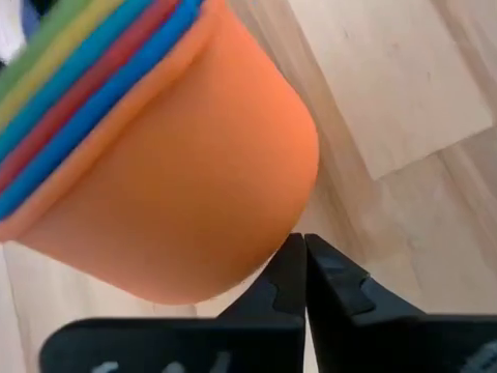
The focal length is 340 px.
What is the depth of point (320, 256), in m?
0.09
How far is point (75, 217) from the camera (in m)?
0.07
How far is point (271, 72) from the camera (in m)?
0.08
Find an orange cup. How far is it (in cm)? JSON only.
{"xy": [167, 207], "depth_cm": 7.0}
